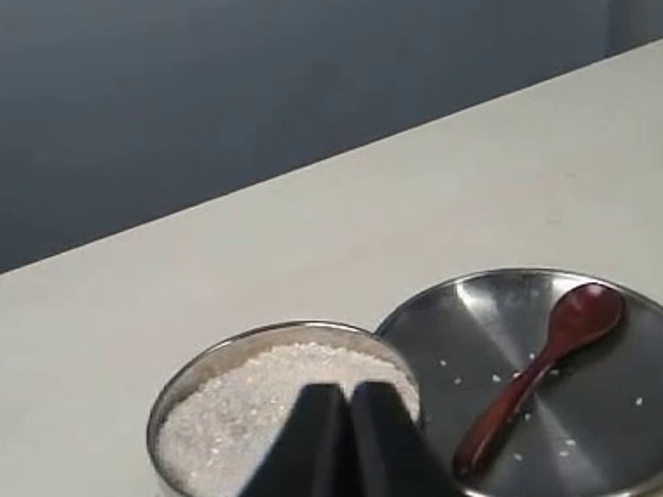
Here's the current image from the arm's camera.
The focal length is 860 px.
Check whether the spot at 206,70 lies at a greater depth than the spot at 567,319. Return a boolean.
true
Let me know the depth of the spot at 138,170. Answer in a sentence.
It's about 102.1 centimeters away.
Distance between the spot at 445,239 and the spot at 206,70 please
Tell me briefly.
About 45.6 centimeters, straight-line.
